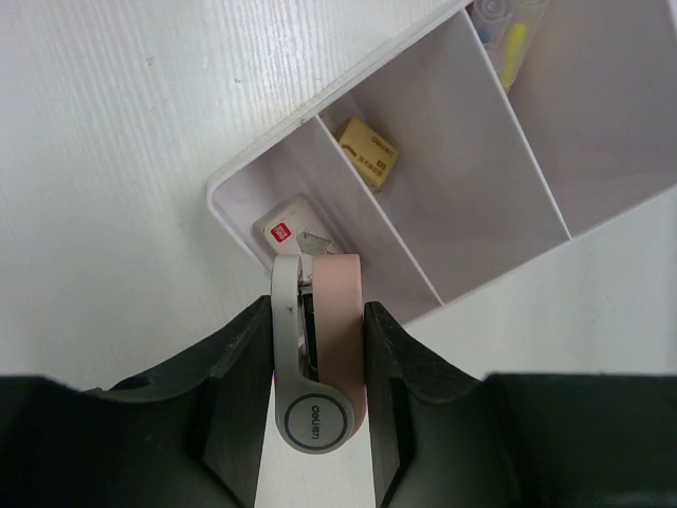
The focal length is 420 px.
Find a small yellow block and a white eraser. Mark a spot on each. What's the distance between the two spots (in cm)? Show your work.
Small yellow block: pixel (372, 156), depth ≈ 21.3 cm
White eraser: pixel (292, 230), depth ≈ 21.7 cm
Gap across the image ≈ 5.6 cm
Depth gap = 21.7 - 21.3 = 0.4 cm
Straight-line distance = √(gap across the image² + depth gap²) = √(5.6² + 0.4²) = 5.6 cm
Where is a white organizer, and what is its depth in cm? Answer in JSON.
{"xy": [497, 175], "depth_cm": 16.3}
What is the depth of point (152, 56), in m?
0.195
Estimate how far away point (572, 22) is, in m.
0.145
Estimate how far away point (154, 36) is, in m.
0.193
